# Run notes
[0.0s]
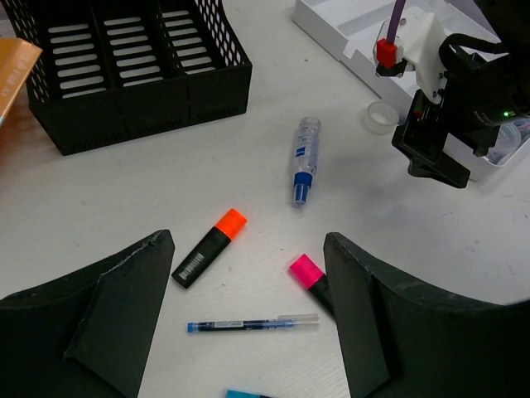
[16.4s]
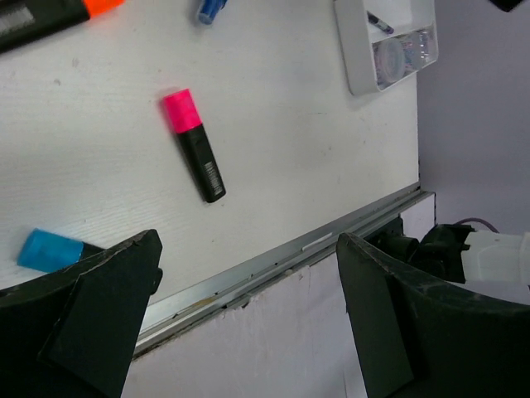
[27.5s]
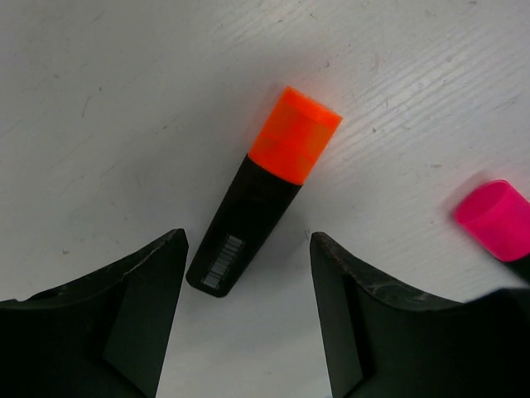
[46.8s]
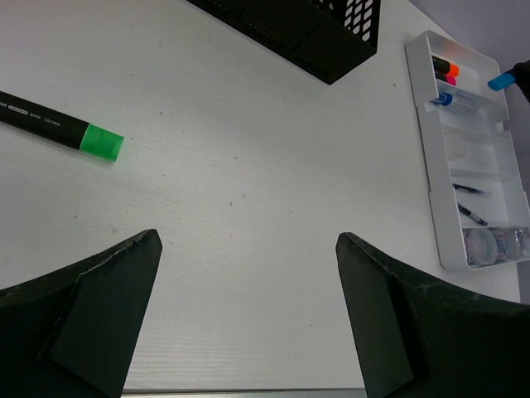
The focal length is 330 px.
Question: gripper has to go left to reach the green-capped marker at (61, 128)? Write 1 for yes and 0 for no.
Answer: 1

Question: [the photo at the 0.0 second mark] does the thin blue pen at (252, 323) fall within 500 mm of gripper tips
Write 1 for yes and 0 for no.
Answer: 1

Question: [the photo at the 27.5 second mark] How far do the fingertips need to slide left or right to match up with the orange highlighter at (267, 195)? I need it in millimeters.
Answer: Best guess: 9 mm to the right.

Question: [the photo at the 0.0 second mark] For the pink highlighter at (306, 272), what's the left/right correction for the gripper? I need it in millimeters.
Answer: Estimate: 59 mm to the right.

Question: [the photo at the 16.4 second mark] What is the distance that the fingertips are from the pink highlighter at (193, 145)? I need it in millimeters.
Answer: Approximately 164 mm.

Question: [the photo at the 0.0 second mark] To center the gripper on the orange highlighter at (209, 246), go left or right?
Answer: Left!

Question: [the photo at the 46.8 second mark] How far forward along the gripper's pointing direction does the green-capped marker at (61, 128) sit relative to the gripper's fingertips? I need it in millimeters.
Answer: 143 mm along the approach axis.

